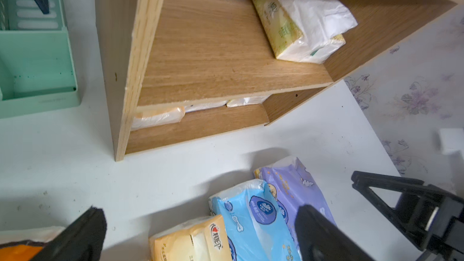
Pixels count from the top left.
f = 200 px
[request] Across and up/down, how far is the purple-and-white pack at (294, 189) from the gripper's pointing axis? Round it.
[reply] right 6in and down 8in
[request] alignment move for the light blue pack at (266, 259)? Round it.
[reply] right 3in and down 9in
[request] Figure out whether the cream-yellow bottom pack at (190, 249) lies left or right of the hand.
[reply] left
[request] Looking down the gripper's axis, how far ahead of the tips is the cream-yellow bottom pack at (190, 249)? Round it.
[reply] 3in
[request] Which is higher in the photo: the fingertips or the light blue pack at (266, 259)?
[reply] the fingertips
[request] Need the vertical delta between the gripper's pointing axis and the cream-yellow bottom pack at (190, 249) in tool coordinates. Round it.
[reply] down 7in
